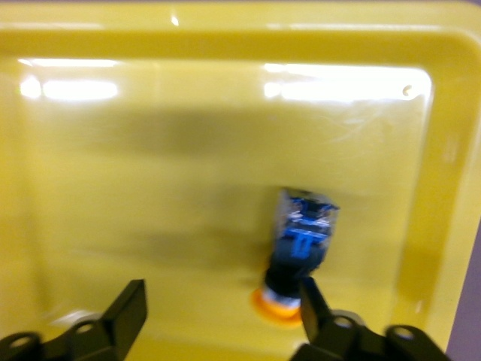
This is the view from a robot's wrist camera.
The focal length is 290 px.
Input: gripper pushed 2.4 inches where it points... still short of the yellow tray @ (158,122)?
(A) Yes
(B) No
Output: (B) No
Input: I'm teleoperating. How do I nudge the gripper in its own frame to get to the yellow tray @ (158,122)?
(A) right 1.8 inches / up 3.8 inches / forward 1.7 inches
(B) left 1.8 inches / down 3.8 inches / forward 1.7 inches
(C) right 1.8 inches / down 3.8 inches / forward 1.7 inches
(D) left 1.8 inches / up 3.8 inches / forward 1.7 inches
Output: (D) left 1.8 inches / up 3.8 inches / forward 1.7 inches
